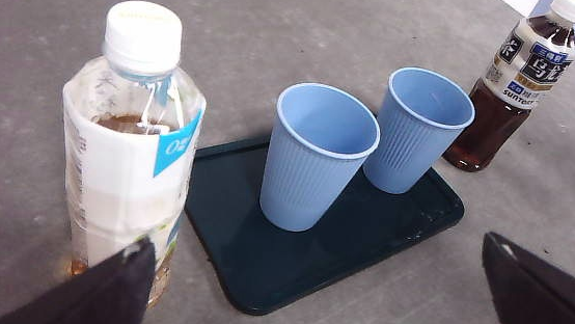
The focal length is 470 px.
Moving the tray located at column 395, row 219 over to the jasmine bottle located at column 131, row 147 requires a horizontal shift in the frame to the left.
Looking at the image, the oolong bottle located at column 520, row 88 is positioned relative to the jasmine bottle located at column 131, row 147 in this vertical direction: up.
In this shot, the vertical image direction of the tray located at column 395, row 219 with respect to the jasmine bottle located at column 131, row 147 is down.
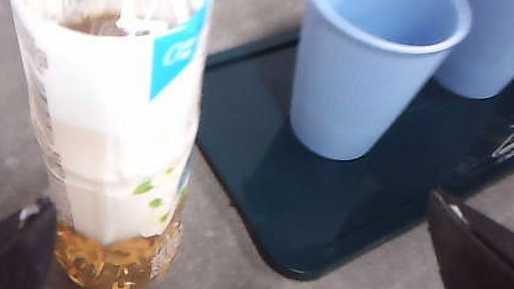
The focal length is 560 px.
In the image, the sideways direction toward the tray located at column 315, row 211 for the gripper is right.
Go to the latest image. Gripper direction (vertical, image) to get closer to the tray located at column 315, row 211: down.
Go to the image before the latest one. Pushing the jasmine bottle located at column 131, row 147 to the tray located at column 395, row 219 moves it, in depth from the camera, farther
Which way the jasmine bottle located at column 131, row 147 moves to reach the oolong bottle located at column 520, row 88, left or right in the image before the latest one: right.
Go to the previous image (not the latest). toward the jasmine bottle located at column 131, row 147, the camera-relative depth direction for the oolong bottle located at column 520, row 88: closer
